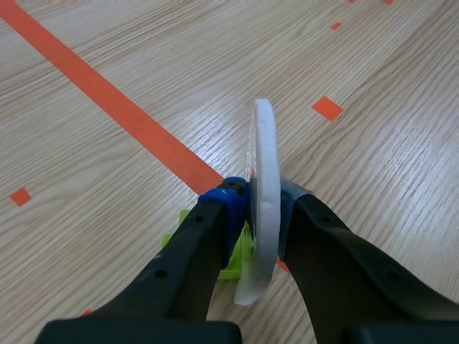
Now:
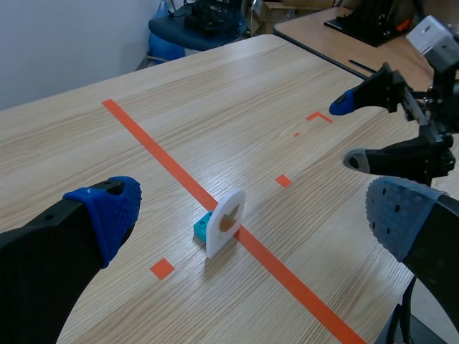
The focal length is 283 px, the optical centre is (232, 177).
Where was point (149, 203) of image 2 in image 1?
[59, 179]
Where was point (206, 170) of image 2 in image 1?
[177, 100]
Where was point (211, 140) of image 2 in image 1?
[185, 44]
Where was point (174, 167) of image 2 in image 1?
[113, 98]
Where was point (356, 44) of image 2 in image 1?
out of view
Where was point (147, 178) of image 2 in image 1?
[55, 126]
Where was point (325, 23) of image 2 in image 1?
out of view
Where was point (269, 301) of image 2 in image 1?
out of view
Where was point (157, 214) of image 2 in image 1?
[75, 202]
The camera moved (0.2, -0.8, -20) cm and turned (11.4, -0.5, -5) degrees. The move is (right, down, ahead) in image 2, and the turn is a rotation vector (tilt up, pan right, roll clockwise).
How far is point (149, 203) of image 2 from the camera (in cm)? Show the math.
In image 1: (59, 179)
Lens distortion: small
Without the rotation = (59, 179) rotated by (-11.4, 0.5, 5) degrees = (58, 221)
Shift in x = 58 - 149 = -91 px
Pixels from centre = 58 - 232 = -174 px
Depth = (focal length * move right - pixels from centre * move ahead) / shift = (283 * 0.2 - (-174) * (-20)) / (-91) = (56.6 - 3480) / (-91) = -3423.4 / (-91) = 37.6 cm
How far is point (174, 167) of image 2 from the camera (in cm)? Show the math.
In image 1: (113, 98)
Lens distortion: small
Without the rotation = (113, 98) rotated by (-11.4, 0.5, 5) degrees = (125, 147)
Shift in x = 125 - 174 = -49 px
Pixels from centre = 125 - 232 = -107 px
Depth = (focal length * move right - pixels from centre * move ahead) / shift = (283 * 0.2 - (-107) * (-20)) / (-49) = (56.6 - 2140) / (-49) = -2083.4 / (-49) = 42.5 cm
